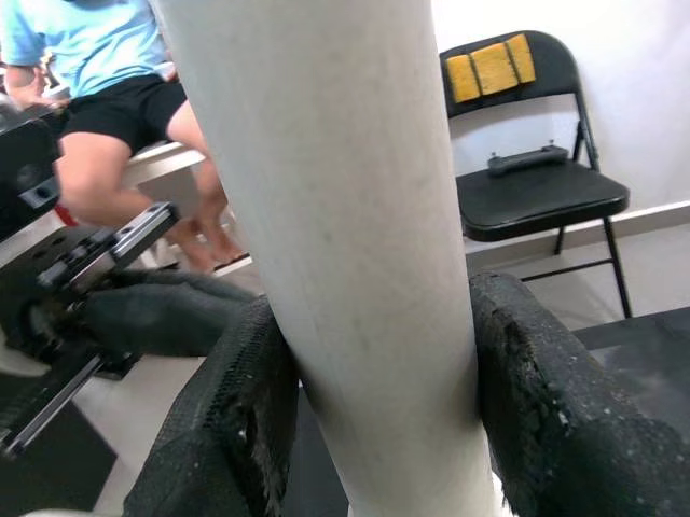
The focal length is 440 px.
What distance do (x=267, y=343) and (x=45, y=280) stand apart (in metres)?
0.15

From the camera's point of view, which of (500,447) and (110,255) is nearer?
(500,447)

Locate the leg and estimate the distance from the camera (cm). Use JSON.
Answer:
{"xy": [345, 217], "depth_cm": 5.7}

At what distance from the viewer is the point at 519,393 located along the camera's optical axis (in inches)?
2.54

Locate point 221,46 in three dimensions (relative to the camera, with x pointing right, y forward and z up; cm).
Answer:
(-1.6, 5.4, 2.6)

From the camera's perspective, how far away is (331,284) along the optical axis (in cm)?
6.1

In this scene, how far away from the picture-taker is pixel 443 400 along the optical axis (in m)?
0.07

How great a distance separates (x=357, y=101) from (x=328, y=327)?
0.03m

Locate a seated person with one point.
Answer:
[97, 64]

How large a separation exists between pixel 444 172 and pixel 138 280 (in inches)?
6.82

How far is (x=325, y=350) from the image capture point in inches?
2.70

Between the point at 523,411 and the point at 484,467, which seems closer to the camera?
the point at 523,411

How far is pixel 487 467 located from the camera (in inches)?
3.70

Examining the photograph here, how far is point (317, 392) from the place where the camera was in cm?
7.8

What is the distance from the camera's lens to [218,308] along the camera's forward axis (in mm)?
175

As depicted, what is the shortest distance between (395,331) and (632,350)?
0.29 m

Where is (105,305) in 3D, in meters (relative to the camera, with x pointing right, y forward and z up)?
(-0.105, 0.186, -0.021)

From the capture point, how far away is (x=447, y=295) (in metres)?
0.07

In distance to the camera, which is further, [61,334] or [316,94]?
[61,334]
